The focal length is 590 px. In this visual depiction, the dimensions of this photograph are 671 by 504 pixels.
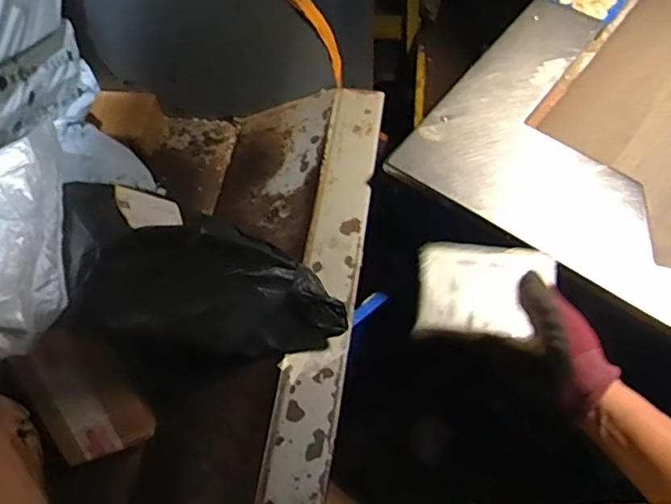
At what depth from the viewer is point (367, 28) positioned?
5.698 ft

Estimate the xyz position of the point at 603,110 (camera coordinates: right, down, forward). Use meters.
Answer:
(0.397, -0.209, 0.877)

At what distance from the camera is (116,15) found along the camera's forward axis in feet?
2.669

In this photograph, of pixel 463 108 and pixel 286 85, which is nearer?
pixel 463 108

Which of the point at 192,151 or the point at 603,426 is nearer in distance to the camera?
the point at 603,426

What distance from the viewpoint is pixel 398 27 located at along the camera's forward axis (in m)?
1.973

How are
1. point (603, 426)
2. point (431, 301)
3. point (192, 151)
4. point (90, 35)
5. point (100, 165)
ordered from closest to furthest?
1. point (603, 426)
2. point (431, 301)
3. point (100, 165)
4. point (90, 35)
5. point (192, 151)

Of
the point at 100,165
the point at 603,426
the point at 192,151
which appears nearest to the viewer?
the point at 603,426

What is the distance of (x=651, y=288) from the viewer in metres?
0.623

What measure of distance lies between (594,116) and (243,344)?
0.614 metres

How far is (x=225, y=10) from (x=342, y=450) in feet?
3.562

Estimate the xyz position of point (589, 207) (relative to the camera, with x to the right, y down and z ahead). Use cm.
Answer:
(29.4, -5.2, 68.4)

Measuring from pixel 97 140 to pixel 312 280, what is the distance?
0.371 metres

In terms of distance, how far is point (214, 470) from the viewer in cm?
63.0

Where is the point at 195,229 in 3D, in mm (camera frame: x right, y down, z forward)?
(-130, -21, 548)

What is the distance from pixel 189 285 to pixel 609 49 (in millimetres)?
723

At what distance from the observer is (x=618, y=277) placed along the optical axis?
634 millimetres

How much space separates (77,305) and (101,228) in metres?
0.070

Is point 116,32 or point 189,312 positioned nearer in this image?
point 189,312

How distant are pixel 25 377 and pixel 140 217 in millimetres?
211

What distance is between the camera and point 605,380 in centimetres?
51.3

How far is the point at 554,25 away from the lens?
2.779 feet

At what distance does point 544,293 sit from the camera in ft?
1.823
